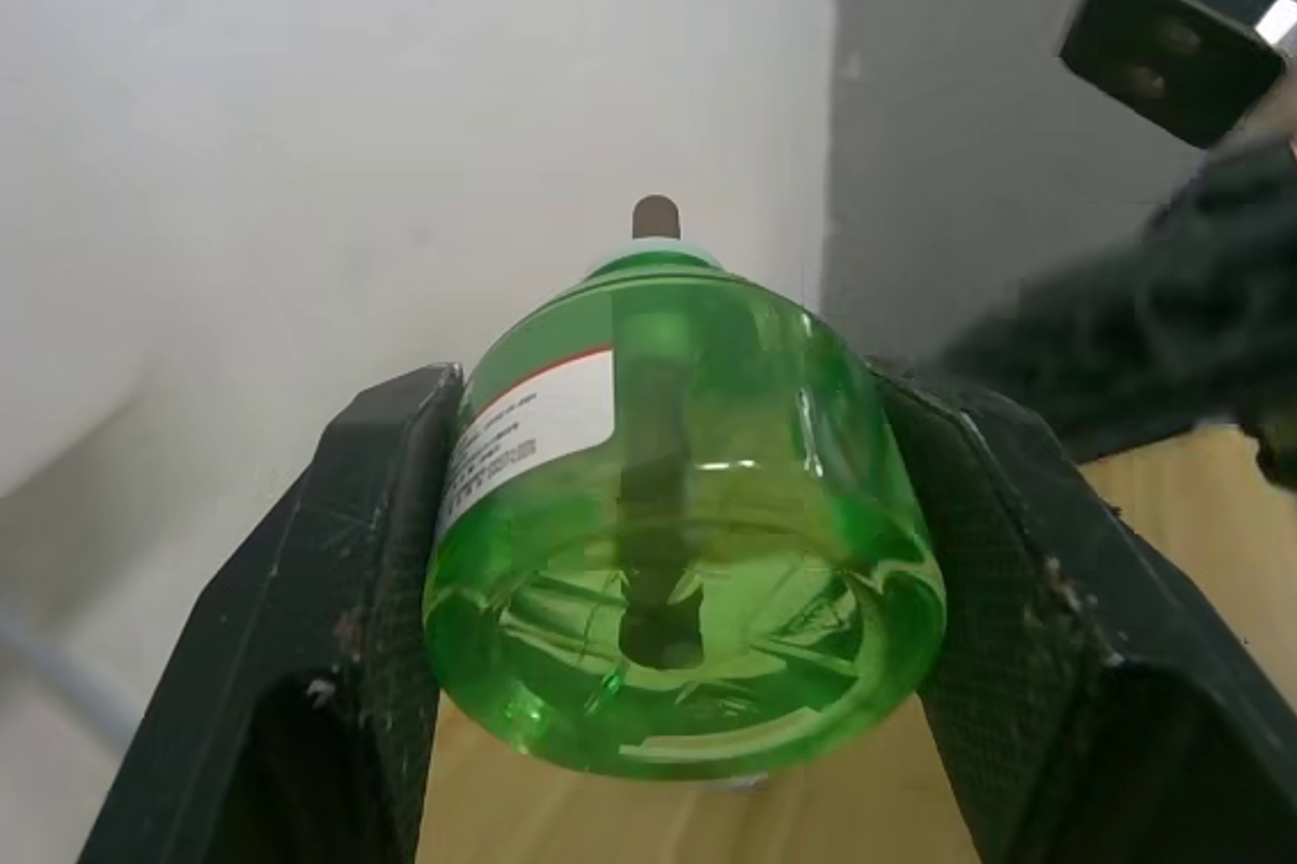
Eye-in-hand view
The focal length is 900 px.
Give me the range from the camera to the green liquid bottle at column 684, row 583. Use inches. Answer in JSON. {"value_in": 2.8}
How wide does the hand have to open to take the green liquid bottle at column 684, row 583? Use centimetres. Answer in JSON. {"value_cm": 4.7}
